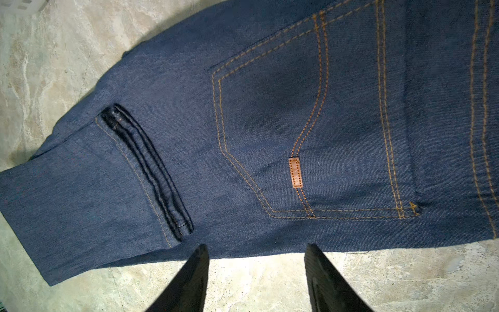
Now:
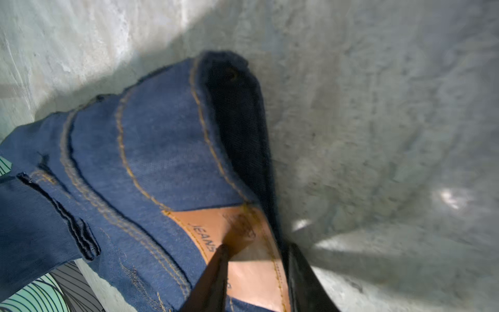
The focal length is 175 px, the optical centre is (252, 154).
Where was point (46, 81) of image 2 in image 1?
[71, 92]
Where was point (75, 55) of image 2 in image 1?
hidden
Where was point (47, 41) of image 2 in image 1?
[90, 64]
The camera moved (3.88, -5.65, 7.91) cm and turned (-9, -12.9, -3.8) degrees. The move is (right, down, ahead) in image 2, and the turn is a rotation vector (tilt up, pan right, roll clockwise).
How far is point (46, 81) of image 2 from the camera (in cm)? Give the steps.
Same point in image 1: (71, 92)
Lens distortion: small
Without the rotation = (71, 92) rotated by (9, 12.9, 3.8) degrees = (134, 64)
Parallax in x = 134 - 46 = 88 px
Pixels from centre = 134 - 252 = -118 px
Depth = (focal length × move right - pixels from centre × move ahead) / parallax = (175 × 3.88 - (-118) × 7.91) / 88 = (679 - (-933.38)) / 88 = 1612.38 / 88 = 18.3 cm
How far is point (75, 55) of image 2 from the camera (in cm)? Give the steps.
Same point in image 1: hidden, so can't triangulate
Depth ≈ 13.6 cm
